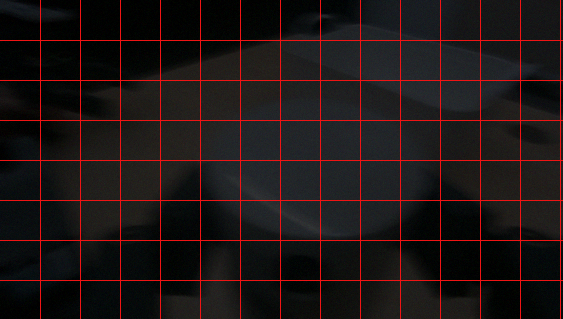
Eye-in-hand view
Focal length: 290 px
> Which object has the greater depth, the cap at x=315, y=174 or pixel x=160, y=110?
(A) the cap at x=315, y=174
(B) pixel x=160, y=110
B
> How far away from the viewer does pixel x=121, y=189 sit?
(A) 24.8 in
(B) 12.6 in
B
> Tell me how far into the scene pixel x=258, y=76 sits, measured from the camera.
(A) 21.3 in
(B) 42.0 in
A
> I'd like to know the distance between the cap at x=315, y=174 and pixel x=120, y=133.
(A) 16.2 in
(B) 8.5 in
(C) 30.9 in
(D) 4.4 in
A
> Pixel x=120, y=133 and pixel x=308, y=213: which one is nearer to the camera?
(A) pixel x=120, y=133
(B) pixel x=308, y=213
B
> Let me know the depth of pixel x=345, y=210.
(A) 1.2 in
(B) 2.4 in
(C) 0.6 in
B
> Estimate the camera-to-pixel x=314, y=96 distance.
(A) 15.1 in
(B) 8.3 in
A
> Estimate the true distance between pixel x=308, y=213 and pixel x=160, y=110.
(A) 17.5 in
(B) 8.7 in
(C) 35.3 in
A
